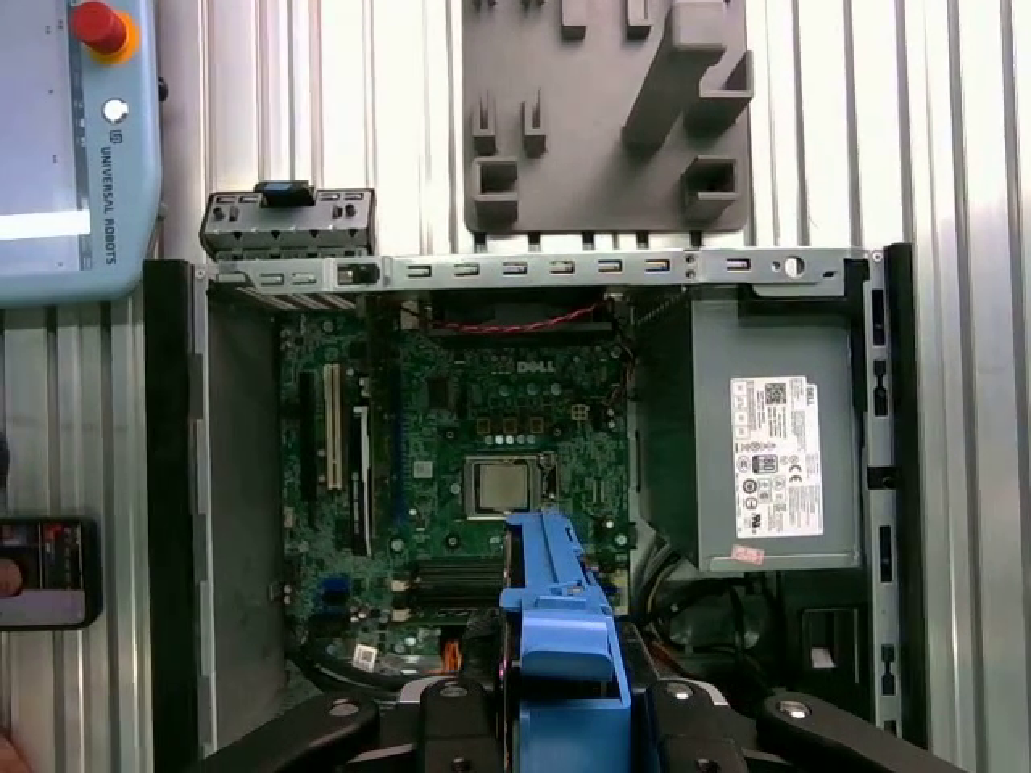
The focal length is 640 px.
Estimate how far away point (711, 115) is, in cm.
44.4
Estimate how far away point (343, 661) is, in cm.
38.3
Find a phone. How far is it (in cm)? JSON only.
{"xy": [52, 580], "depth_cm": 44.8}
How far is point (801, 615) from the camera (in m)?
0.309
